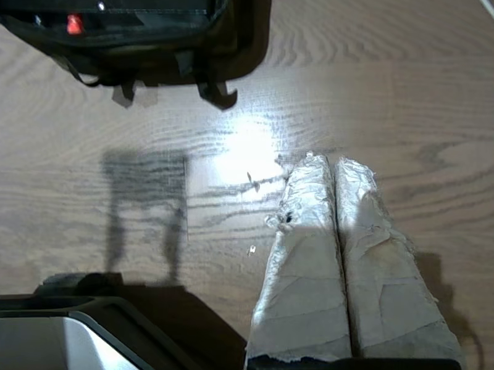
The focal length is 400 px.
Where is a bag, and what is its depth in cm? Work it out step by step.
Position in the image: (120, 23)
Endpoints: (21, 38), (237, 38)
Size in the image = 237 - 21 = 216 px
True size ~ 27.4 cm
Depth = focal length * true size / size in the image = 400 * 27.4 / 216 = 50.7 cm
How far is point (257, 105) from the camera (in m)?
0.63
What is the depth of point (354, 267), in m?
0.08
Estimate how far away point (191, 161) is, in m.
0.63
